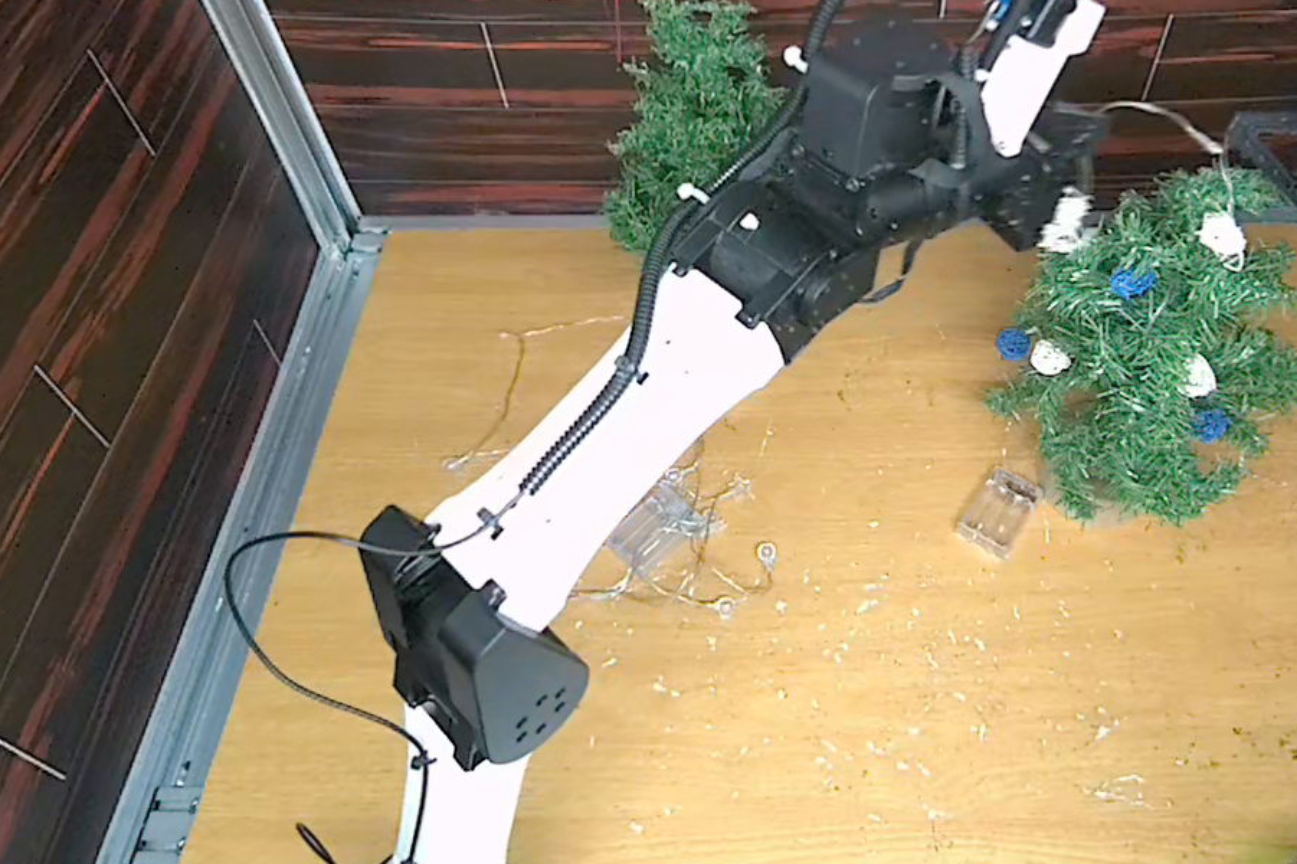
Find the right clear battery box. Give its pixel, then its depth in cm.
(1001, 503), 98.4 cm
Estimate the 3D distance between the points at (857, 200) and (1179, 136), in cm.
24.1
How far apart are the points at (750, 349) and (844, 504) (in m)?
0.517
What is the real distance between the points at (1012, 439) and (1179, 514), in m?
0.199
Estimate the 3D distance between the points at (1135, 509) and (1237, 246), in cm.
25.0
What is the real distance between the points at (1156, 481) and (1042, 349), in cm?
13.7
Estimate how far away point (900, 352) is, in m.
1.108
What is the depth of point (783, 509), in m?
0.988
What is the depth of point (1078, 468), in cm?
85.8
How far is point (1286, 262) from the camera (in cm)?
77.3
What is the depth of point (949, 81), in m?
0.509
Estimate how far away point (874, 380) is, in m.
1.081
